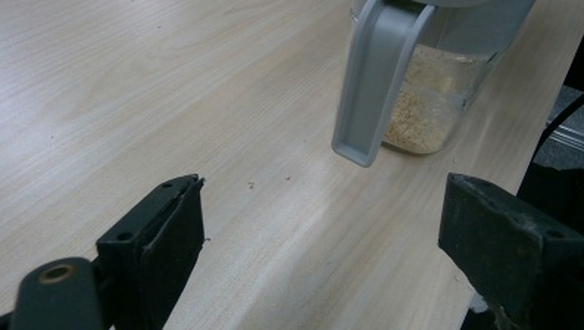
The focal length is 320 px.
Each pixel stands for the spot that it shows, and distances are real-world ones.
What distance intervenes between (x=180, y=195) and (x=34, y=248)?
0.113 m

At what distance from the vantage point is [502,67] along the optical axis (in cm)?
24.4

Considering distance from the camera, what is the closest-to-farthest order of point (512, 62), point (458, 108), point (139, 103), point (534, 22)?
point (458, 108)
point (139, 103)
point (512, 62)
point (534, 22)

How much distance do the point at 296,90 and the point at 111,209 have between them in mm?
134

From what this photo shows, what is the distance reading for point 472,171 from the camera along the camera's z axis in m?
0.179

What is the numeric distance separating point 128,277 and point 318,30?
0.256 m

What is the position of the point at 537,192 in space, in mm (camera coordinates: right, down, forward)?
(233, 26, 297)

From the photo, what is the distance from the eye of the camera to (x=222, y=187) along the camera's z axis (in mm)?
170

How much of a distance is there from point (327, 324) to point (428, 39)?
0.123m

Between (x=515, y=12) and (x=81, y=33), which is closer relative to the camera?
(x=515, y=12)

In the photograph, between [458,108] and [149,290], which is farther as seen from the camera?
[458,108]

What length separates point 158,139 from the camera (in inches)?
7.50

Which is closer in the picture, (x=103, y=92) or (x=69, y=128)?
(x=69, y=128)

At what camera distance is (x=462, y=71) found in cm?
13.8

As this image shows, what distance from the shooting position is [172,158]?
7.16 inches

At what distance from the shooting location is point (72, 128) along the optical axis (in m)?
0.194

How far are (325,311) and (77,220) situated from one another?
0.415 ft

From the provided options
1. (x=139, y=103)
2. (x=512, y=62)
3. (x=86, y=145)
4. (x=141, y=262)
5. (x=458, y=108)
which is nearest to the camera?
(x=141, y=262)

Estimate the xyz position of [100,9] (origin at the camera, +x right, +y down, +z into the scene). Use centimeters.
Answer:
(-17.2, -13.9, 28.6)

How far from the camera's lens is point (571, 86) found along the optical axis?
98.5 centimetres

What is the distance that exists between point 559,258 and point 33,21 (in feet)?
1.212

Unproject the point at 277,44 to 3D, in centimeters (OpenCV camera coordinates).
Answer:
(-1.2, -9.6, 25.6)

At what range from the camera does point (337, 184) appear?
17.3cm
